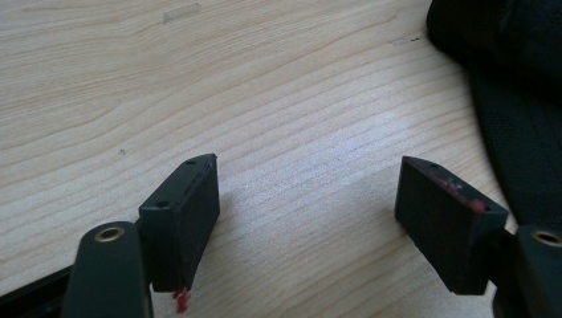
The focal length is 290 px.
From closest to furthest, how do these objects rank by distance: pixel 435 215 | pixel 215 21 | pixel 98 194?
pixel 435 215 < pixel 98 194 < pixel 215 21

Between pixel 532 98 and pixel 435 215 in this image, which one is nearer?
pixel 435 215

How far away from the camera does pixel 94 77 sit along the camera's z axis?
13.9 centimetres

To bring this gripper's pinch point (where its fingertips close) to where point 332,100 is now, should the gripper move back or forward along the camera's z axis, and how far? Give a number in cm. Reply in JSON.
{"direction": "forward", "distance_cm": 2.1}

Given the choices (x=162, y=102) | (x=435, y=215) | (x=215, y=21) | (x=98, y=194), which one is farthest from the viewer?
(x=215, y=21)

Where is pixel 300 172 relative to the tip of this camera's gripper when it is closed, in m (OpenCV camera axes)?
(-0.002, -0.002, 0.002)

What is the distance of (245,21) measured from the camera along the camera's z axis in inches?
6.34

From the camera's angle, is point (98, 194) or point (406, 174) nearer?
point (406, 174)

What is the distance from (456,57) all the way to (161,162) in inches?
6.06

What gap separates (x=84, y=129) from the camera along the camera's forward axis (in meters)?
0.125

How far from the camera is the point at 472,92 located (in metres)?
0.137

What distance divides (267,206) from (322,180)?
0.024 m

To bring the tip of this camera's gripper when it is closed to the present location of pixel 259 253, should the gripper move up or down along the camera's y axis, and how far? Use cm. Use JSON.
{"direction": "down", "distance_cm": 2.6}

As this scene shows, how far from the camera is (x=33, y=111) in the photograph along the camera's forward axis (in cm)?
12.9

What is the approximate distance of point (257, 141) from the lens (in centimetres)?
12.3

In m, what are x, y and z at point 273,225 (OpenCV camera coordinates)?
(-0.003, 0.024, 0.105)

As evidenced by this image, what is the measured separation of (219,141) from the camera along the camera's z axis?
0.403 feet

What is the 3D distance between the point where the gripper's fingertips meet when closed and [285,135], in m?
0.022

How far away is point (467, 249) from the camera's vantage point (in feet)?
0.216

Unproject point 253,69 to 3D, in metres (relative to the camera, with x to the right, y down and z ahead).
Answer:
(-0.014, -0.045, 0.143)

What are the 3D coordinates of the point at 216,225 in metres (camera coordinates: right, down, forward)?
(-0.024, 0.024, 0.105)

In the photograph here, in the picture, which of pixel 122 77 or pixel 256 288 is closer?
pixel 256 288

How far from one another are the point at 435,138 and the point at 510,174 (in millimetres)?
31

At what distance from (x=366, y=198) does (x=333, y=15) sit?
0.112m

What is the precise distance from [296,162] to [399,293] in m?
0.059

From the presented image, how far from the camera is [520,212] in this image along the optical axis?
0.351 ft

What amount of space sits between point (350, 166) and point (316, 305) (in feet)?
0.176
